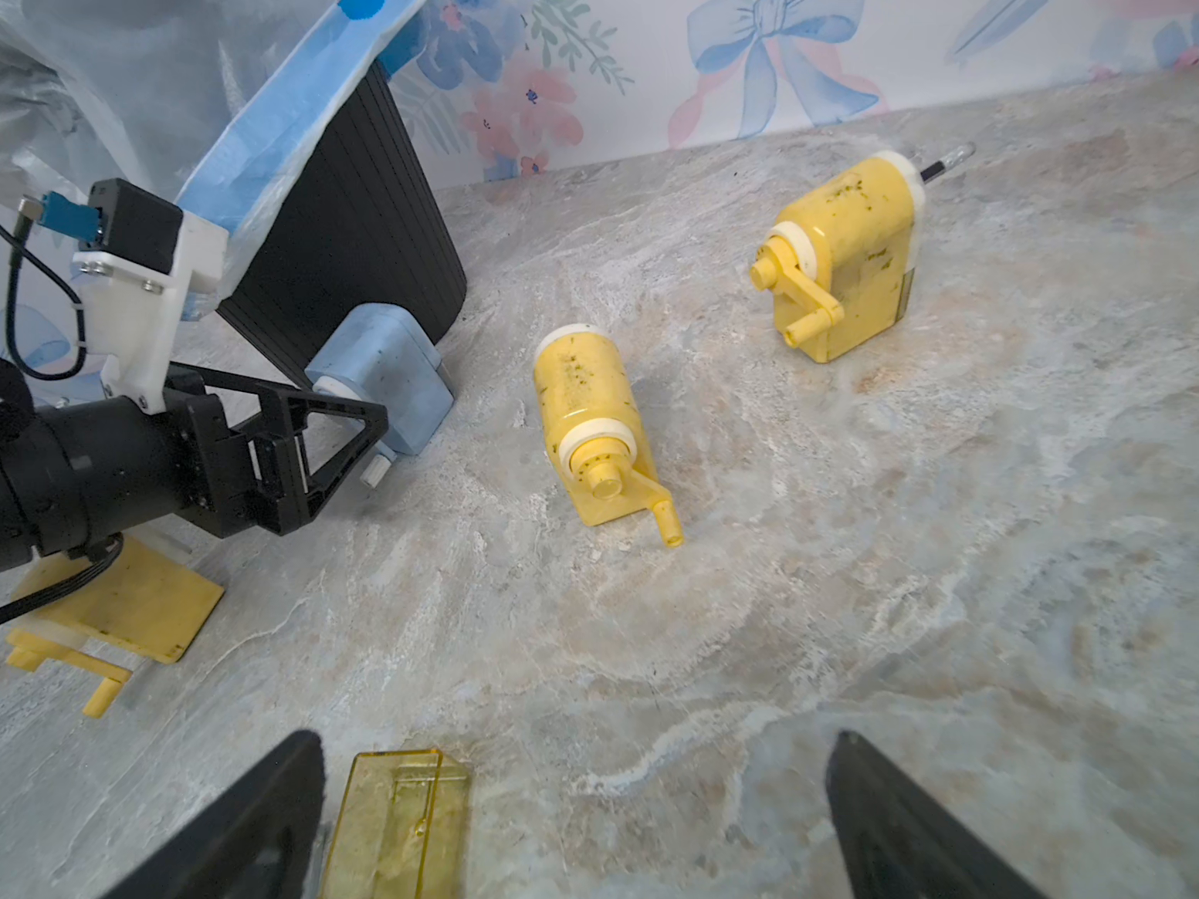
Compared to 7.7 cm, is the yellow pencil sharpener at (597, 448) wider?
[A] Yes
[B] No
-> B
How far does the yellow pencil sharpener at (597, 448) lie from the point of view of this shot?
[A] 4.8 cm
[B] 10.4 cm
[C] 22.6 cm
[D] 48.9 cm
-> C
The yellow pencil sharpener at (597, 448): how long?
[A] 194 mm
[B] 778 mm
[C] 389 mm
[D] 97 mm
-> D
